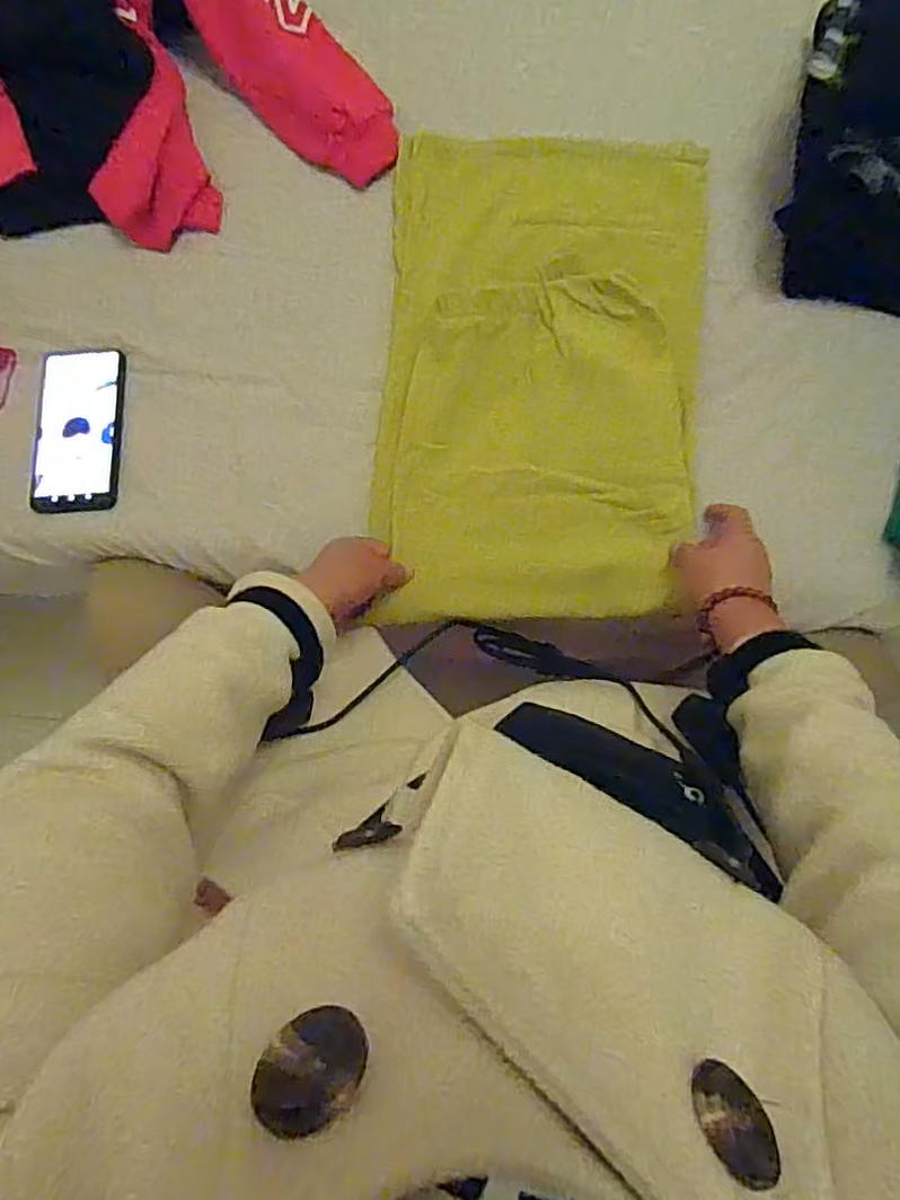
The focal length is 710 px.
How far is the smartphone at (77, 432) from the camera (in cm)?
65.7
